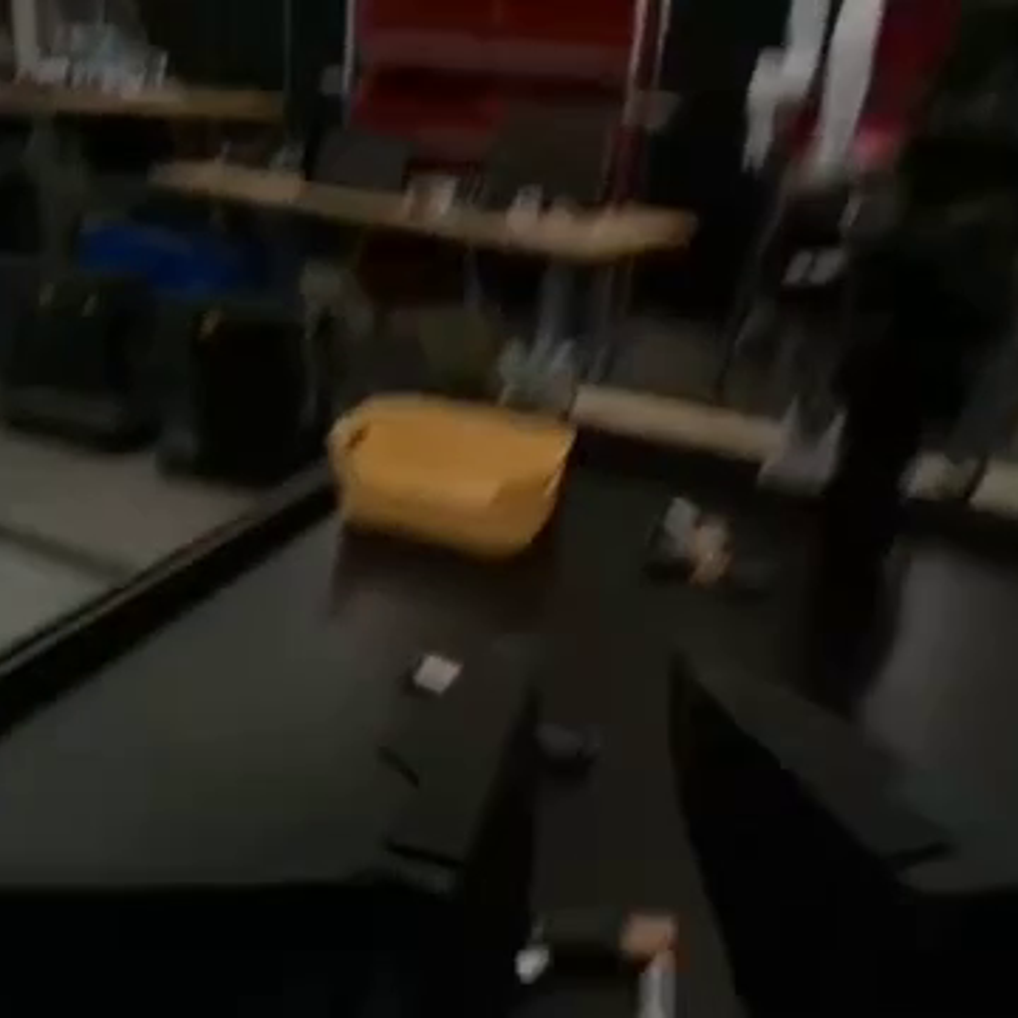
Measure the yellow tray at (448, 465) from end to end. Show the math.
Actual span ≈ 15.2 cm
Edge pixels: (330, 448), (554, 496)
Span in the image = √((554 − 330)² + (496 − 448)²) = 229 px
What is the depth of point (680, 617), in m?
0.549
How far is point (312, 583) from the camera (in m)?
0.552
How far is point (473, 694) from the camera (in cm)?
8.7
